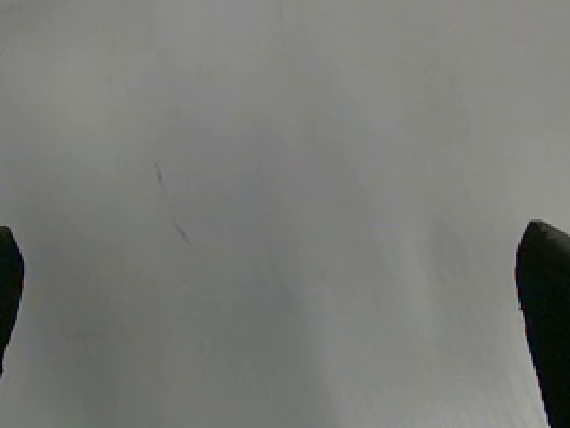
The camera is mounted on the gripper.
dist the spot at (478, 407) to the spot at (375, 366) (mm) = 31
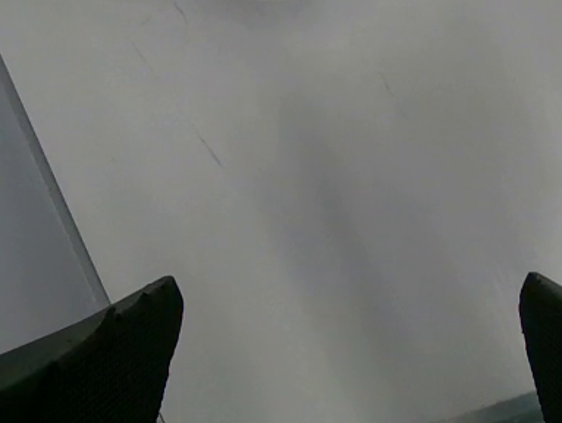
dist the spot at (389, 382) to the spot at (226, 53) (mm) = 228
